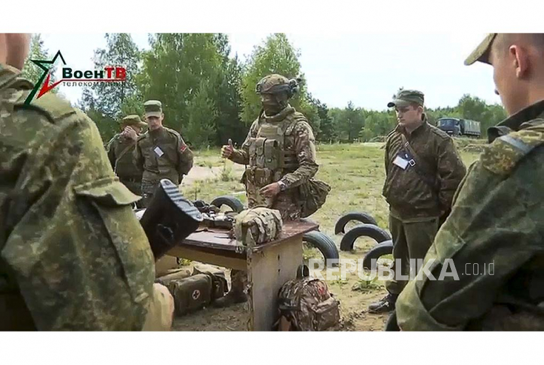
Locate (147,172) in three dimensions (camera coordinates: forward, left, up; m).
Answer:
(3.39, 0.74, 0.06)

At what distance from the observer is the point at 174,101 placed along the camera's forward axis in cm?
264

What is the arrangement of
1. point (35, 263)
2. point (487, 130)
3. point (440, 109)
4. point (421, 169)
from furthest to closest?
point (421, 169) > point (440, 109) > point (487, 130) > point (35, 263)

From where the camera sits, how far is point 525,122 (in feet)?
5.02

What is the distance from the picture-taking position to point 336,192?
10.6 feet

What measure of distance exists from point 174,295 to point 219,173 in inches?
26.3

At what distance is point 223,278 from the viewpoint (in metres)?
3.50

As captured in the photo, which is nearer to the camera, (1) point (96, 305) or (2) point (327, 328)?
(1) point (96, 305)

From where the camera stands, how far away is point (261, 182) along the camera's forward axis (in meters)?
3.51

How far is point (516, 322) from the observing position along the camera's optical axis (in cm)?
147

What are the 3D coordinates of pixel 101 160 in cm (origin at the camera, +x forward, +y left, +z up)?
(134, 40, 5)

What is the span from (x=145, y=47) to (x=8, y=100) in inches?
37.1

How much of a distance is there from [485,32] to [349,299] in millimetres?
1433

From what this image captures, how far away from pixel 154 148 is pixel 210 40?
3.79ft

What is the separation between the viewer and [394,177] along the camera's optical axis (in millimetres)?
3043

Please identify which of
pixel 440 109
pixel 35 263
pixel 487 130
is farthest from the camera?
pixel 440 109

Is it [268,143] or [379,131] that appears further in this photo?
[268,143]

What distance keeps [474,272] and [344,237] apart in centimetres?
170

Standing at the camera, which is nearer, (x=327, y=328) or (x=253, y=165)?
(x=327, y=328)

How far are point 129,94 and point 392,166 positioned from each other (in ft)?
4.63

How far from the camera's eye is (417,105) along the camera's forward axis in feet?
8.22

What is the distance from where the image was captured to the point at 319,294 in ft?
9.19

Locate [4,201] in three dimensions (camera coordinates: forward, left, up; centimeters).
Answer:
(126, 59, -4)
